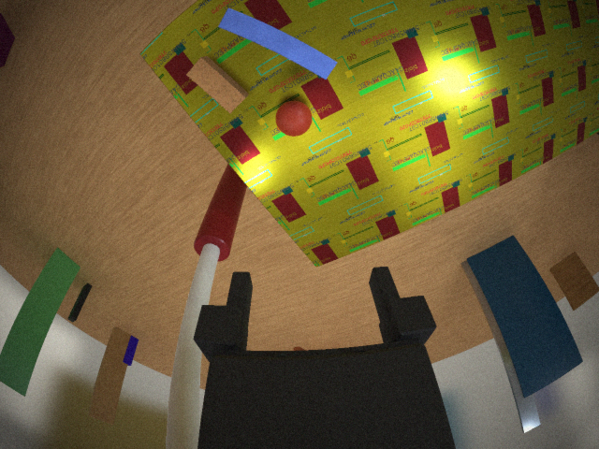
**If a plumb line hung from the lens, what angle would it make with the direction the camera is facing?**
41°

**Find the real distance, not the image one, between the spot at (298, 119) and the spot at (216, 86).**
13.4 cm

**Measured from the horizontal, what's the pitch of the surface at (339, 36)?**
0°

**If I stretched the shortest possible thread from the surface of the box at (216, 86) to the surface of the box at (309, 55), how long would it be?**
5.7 cm

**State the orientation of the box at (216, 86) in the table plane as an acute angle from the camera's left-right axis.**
49°

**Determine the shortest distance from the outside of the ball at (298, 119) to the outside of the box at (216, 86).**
5.2 cm

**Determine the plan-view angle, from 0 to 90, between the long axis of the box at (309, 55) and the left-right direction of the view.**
30°

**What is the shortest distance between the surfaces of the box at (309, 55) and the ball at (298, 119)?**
5.2 cm

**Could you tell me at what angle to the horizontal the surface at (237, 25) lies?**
0°

